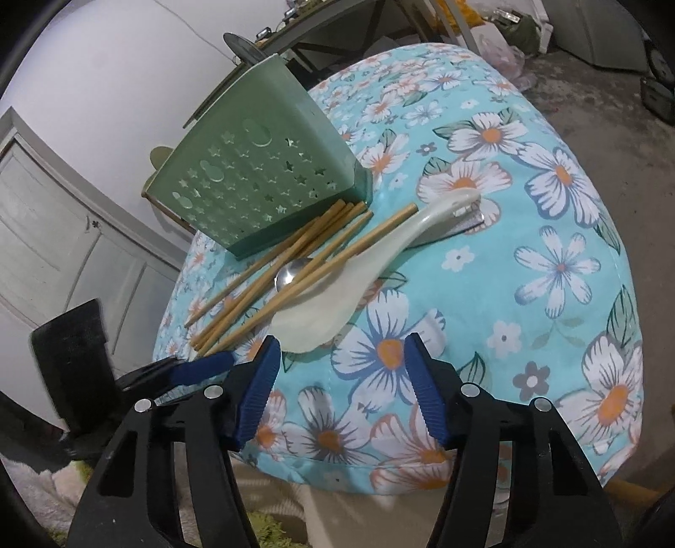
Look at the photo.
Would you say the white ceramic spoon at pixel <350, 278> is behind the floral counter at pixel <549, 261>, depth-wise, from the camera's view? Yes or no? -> yes
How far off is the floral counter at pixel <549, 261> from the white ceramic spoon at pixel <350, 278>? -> I get 12.3 centimeters.
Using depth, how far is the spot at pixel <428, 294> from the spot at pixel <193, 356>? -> Around 25.9 centimeters, point to point.
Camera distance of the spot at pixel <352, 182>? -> About 19.6 centimeters.
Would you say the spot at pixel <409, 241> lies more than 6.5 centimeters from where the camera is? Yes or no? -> yes
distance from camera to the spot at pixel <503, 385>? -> 9.6 centimeters, roughly.
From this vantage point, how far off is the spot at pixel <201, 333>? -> It's roughly 25.3 centimeters from the lens.
